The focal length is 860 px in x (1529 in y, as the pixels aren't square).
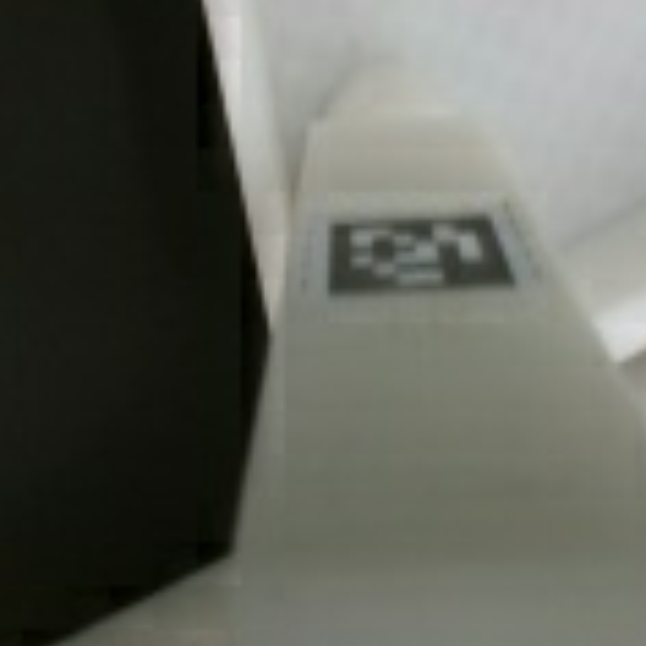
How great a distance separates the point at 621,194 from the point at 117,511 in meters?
0.122

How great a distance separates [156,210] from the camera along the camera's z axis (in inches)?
7.46

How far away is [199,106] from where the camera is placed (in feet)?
0.609

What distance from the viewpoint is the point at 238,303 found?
194 mm

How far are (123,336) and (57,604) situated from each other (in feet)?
0.133

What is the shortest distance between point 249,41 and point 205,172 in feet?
0.066

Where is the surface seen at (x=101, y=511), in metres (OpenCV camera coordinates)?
(-0.050, 0.024, 0.202)

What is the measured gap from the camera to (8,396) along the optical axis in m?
0.196

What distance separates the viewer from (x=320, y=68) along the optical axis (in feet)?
0.601

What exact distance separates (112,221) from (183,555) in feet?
0.155

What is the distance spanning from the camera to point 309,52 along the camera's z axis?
0.182 m

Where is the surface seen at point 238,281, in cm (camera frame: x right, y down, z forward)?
(-1.9, -0.5, 19.3)

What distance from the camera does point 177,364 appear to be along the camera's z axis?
0.196m

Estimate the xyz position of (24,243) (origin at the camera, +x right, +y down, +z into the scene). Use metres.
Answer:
(-0.063, -0.010, 0.190)

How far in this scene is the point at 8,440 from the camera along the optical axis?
0.198 meters

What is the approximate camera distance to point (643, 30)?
18.5cm

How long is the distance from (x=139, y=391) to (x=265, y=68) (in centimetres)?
5.1
